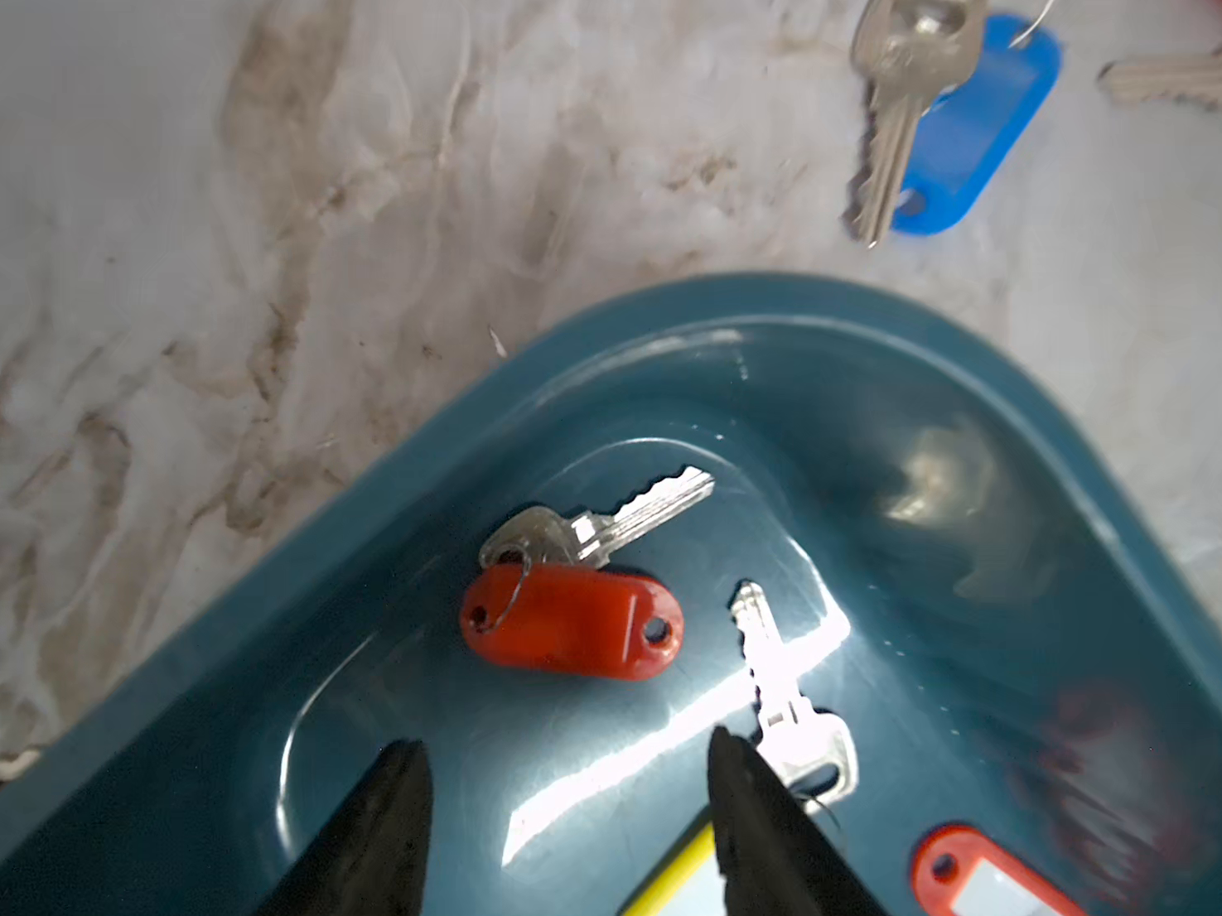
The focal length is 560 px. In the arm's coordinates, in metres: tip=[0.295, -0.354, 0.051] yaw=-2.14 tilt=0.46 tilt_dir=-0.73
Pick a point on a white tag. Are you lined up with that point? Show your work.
White tag: at (987, 891)
Going straight down, the gripper lands at: (563, 696)
Offset right in the picture: about 0.097 m
Offset up in the picture: about -0.044 m
Picture right, in the arm's axes = (cos(yaw), sin(yaw)) = (cos(-2.14), sin(-2.14)) = (-0.539, -0.842)
Picture up, in the arm's axes = (-sin(yaw), cos(yaw)) = (0.842, -0.539)
Move = offset right * picture right + offset up * picture up = 0.097 * (-0.539, -0.842) + (-0.044) * (0.842, -0.539) = (-0.089, -0.058) m
New position = tip + move = (0.295, -0.354) + (-0.089, -0.058) = (0.206, -0.412) m
Distance to move = sqrt((-0.089)^2 + (-0.058)^2) = 0.106 m
Lined up (within 0.02 m)? 0.106 >= 0.02, so no
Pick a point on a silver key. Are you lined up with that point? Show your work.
Silver key: at (540, 536)
Going straight down, the gripper lands at: (563, 696)
Offset right in the picture: about -0.004 m
Offset up in the picture: about 0.033 m
Picture right, in the arm's axes = (cos(yaw), sin(yaw)) = (cos(-2.14), sin(-2.14)) = (-0.539, -0.842)
Picture up, in the arm's axes = (-sin(yaw), cos(yaw)) = (0.842, -0.539)
Move = offset right * picture right + offset up * picture up = -0.004 * (-0.539, -0.842) + 0.033 * (0.842, -0.539) = (0.030, -0.014) m
New position = tip + move = (0.295, -0.354) + (0.030, -0.014) = (0.325, -0.368) m
Distance to move = sqrt(0.030^2 + (-0.014)^2) = 0.033 m
Lined up (within 0.02 m)? 0.033 >= 0.02, so no
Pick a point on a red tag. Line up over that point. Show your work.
Red tag: at (590, 622)
Going straight down, the gripper lands at: (563, 696)
Offset right in the picture: about 0.005 m
Offset up in the picture: about 0.018 m
Picture right, in the arm's axes = (cos(yaw), sin(yaw)) = (cos(-2.14), sin(-2.14)) = (-0.539, -0.842)
Picture up, in the arm's axes = (-sin(yaw), cos(yaw)) = (0.842, -0.539)
Move = offset right * picture right + offset up * picture up = 0.005 * (-0.539, -0.842) + 0.018 * (0.842, -0.539) = (0.012, -0.014) m
New position = tip + move = (0.295, -0.354) + (0.012, -0.014) = (0.307, -0.368) m
Distance to move = sqrt(0.012^2 + (-0.014)^2) = 0.018 m
Already lined up (within 0.02 m)? 0.018 < 0.02, so yes
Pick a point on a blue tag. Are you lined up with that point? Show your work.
Blue tag: at (976, 122)
Going straight down, the gripper lands at: (563, 696)
Offset right in the picture: about 0.087 m
Offset up in the picture: about 0.115 m
Picture right, in the arm's axes = (cos(yaw), sin(yaw)) = (cos(-2.14), sin(-2.14)) = (-0.539, -0.842)
Picture up, in the arm's axes = (-sin(yaw), cos(yaw)) = (0.842, -0.539)
Move = offset right * picture right + offset up * picture up = 0.087 * (-0.539, -0.842) + 0.115 * (0.842, -0.539) = (0.050, -0.135) m
New position = tip + move = (0.295, -0.354) + (0.050, -0.135) = (0.345, -0.489) m
Distance to move = sqrt(0.050^2 + (-0.135)^2) = 0.144 m
Lined up (within 0.02 m)? 0.144 >= 0.02, so no
